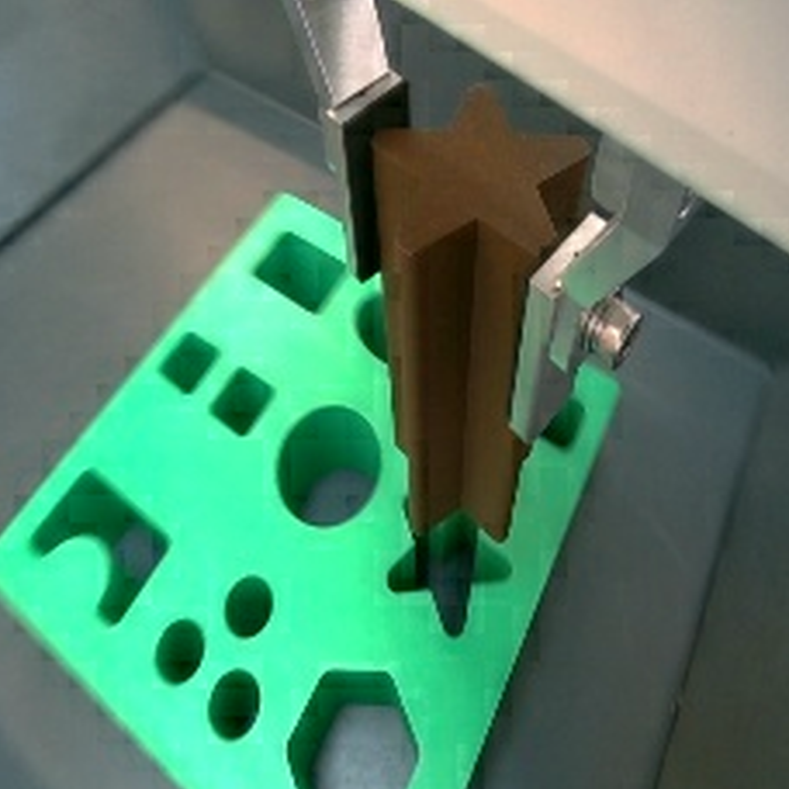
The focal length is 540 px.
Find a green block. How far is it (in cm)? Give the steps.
Position in the image: (181, 565)
Edge pixels: (90, 427), (510, 667)
Apparent size = √((510 - 90)² + (667 - 427)²) = 484 px
Real size ≈ 23.0 cm
Distance from the camera = focal length × real size / apparent size = 540 × 23.0 / 484 = 25.7 cm
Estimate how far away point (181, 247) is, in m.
0.406
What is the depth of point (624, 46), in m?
0.071
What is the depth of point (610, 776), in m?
0.255
